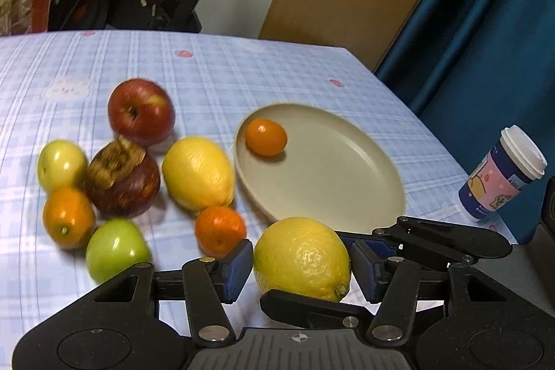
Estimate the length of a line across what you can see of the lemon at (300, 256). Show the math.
Actual span ≈ 4.8 cm
Opposite edges: (254, 251), (349, 262)
Span in the image = sqrt((349 - 254)^2 + (262 - 251)^2) = 96 px
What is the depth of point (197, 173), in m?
0.187
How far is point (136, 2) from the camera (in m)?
0.773
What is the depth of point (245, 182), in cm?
22.2
